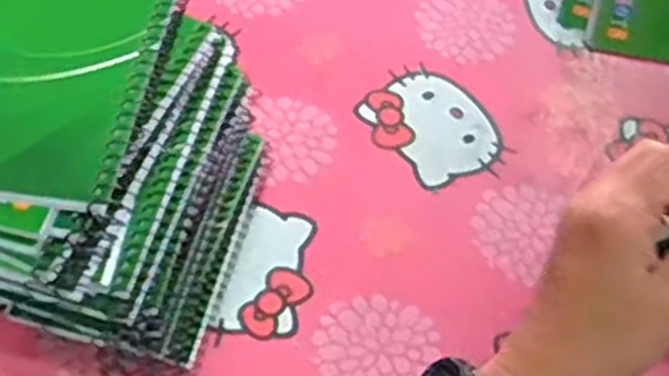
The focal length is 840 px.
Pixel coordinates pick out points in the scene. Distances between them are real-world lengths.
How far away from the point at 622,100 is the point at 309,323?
0.246 meters

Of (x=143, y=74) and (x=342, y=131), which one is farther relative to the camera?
(x=342, y=131)

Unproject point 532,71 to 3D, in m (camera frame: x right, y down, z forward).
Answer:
(0.130, -0.076, 0.544)

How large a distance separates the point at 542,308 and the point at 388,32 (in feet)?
0.923

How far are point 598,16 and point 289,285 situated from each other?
271mm

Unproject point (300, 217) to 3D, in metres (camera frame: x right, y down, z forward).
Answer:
(-0.020, 0.017, 0.499)

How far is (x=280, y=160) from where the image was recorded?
518mm

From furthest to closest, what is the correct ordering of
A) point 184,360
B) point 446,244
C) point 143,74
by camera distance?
point 446,244 > point 184,360 > point 143,74

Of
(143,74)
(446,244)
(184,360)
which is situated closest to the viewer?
(143,74)

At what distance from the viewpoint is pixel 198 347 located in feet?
1.505

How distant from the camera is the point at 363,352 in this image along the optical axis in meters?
0.462

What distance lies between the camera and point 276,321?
0.470 m

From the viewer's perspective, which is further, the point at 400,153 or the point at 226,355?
the point at 400,153

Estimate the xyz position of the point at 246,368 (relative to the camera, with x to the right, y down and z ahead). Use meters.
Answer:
(-0.047, 0.096, 0.459)

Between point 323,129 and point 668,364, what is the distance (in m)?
0.240

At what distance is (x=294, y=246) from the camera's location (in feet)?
1.607

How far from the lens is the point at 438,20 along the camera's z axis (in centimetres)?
56.9

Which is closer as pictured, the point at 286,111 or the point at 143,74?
the point at 143,74

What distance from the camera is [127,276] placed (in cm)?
35.3

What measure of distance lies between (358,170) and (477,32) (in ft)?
0.439

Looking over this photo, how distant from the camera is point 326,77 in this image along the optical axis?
1.803 feet

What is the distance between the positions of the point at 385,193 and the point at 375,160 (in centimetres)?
2.3

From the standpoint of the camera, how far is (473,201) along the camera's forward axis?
0.503 meters
